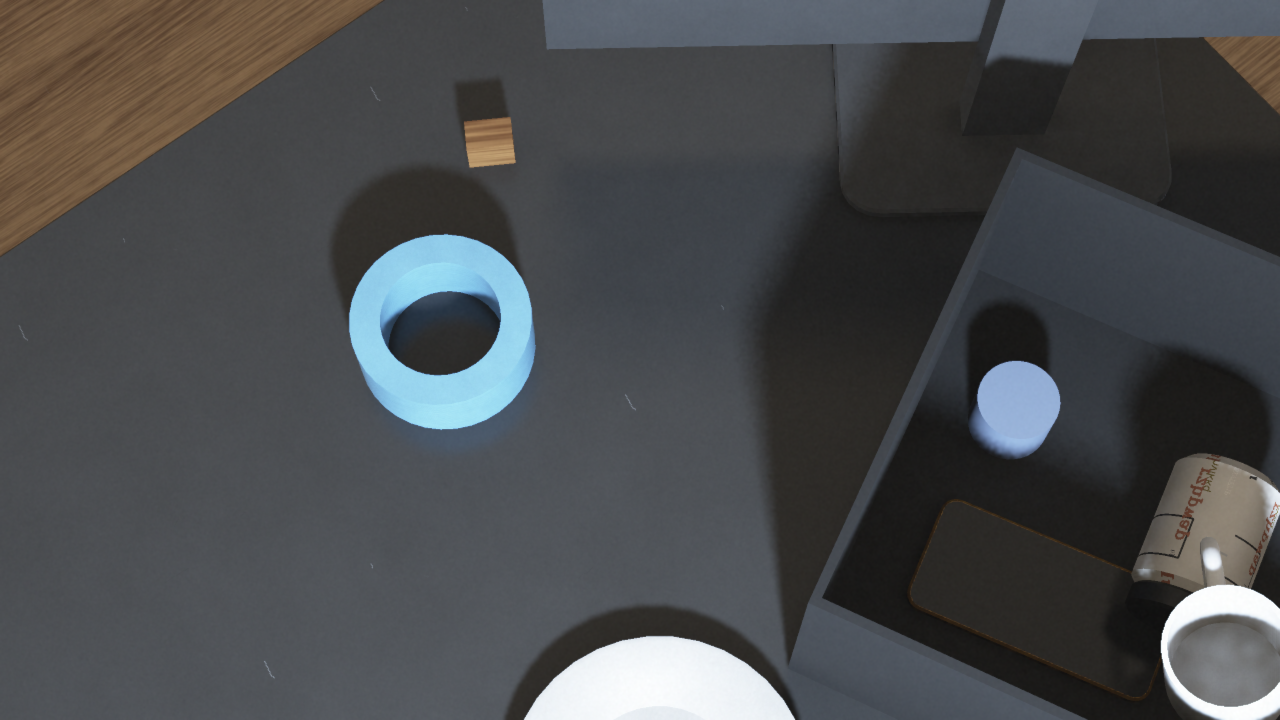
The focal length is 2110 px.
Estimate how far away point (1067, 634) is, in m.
1.288
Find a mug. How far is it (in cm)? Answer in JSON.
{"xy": [1222, 649], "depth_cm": 121.7}
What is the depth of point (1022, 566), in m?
1.303
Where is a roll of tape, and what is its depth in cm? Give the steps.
Position in the image: (422, 278)
Opposite edges: (422, 237), (463, 426)
Apparent span = √((463 − 422)² + (426 − 237)²) = 193 px
True span ≈ 12.3 cm
Depth = focal length × true span ÷ apparent span = 2110 × 12.3 ÷ 193 = 134.5 cm
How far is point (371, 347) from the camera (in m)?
1.314
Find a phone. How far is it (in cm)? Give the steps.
Position in the image: (1035, 600)
Opposite edges: (1021, 655), (1068, 545)
Apparent span = √((1068 − 1021)² + (655 − 545)²) = 120 px
True span ≈ 7.6 cm
Depth = focal length × true span ÷ apparent span = 2110 × 7.6 ÷ 120 = 133.6 cm
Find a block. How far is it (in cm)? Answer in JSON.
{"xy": [489, 142], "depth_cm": 138.5}
